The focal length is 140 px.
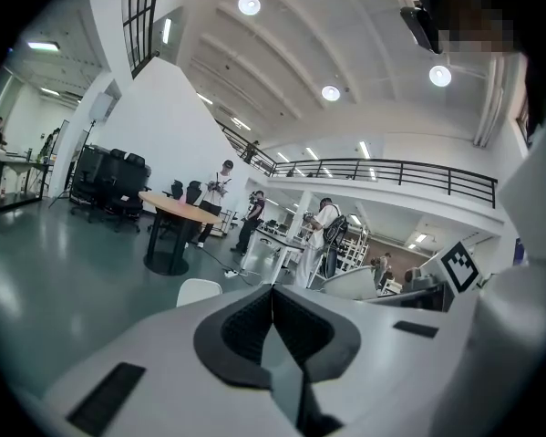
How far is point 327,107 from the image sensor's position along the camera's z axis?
467.8 centimetres

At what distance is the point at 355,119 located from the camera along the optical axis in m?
4.027

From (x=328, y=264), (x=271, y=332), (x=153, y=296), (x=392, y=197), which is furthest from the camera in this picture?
(x=392, y=197)

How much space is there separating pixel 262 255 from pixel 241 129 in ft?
24.276

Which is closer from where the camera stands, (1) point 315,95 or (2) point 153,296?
(2) point 153,296

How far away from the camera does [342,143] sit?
17.372 ft

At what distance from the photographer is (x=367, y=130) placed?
3772mm

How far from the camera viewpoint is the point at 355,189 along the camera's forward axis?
3334 millimetres

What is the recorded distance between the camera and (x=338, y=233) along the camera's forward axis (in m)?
1.746

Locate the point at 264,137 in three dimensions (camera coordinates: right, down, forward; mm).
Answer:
(-459, -4719, 7326)

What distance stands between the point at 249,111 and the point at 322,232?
7402 millimetres

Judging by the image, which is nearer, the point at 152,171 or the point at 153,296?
the point at 153,296

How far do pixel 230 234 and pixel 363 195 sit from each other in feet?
13.144

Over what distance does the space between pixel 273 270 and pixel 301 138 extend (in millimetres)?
5634

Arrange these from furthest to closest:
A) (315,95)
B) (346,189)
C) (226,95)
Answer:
(226,95)
(315,95)
(346,189)

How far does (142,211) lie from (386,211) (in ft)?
20.052

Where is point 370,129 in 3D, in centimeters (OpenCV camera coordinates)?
(336.8, -308.1, 370.4)

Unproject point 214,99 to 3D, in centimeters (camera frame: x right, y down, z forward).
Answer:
(-293.4, -607.0, 542.2)

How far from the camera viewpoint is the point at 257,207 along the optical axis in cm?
289.1

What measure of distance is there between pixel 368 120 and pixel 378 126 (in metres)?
0.434

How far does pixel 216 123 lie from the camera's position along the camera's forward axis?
292.9cm

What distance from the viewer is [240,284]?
1.712 meters

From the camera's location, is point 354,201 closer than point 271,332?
No
